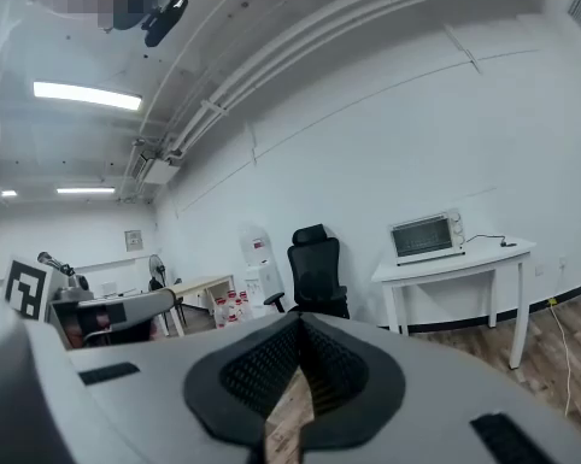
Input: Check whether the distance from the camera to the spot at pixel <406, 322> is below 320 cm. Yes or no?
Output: Yes.
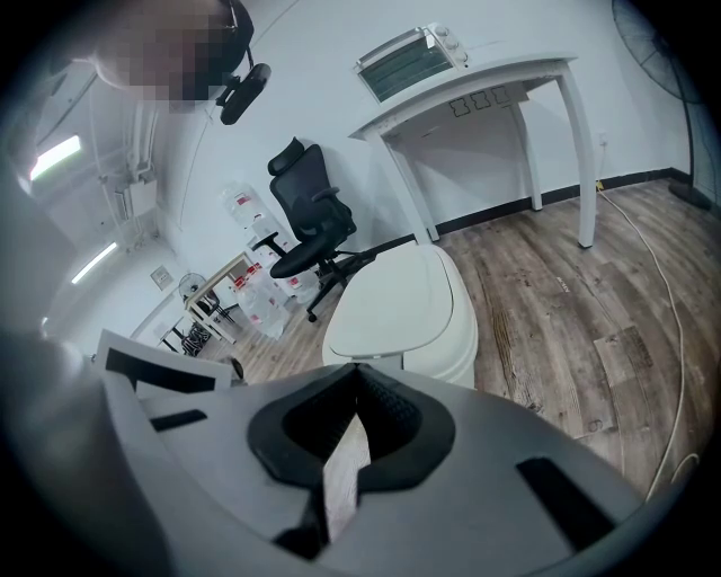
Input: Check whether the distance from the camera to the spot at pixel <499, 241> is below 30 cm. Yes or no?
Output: No.
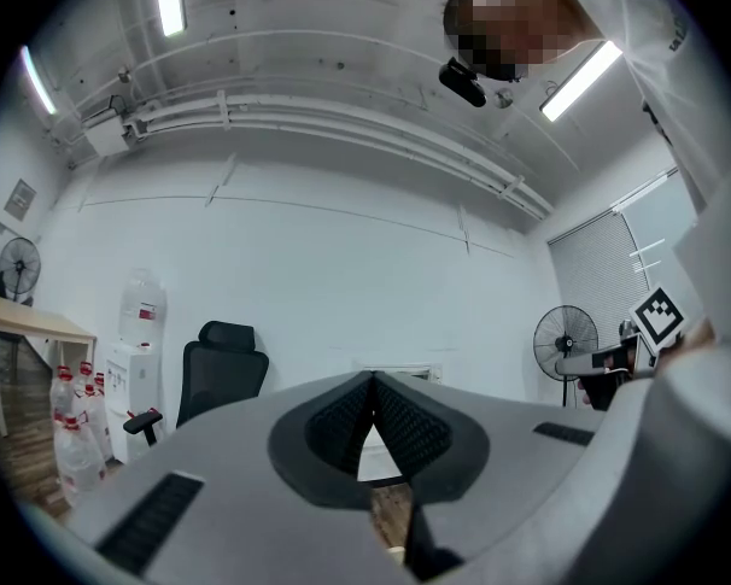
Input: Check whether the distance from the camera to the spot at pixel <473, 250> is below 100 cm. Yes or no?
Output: No.
